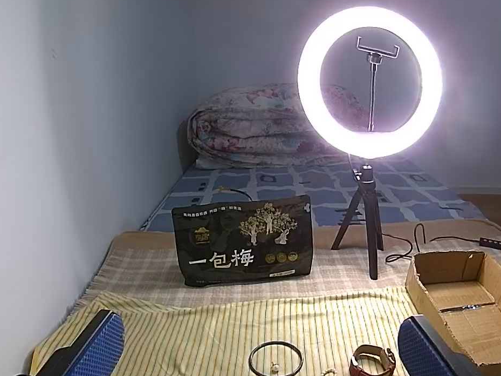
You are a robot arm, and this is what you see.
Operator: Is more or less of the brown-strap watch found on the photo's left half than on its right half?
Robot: less
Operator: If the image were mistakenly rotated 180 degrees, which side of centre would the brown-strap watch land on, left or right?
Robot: left
